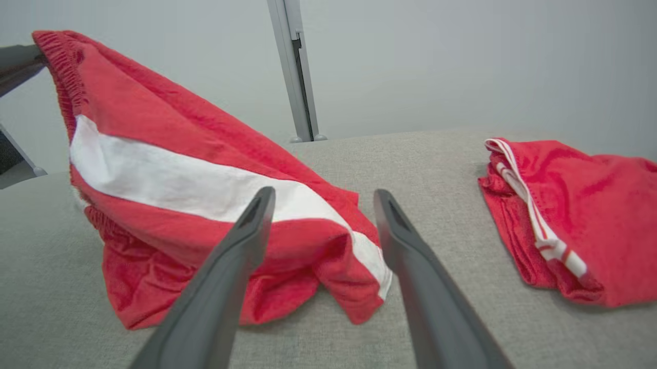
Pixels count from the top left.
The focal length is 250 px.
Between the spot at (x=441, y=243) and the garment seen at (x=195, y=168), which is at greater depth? Looks like the spot at (x=441, y=243).
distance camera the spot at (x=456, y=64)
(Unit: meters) 0.561 meters, roughly.
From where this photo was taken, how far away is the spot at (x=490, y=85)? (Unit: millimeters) Depth: 578 millimeters.
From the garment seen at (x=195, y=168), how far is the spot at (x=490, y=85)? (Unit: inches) Somewhere around 26.2 inches.
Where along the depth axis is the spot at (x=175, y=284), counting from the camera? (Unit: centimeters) I'd estimate 19.3 centimeters.
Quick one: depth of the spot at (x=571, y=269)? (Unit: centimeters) Depth: 14.7 centimeters.
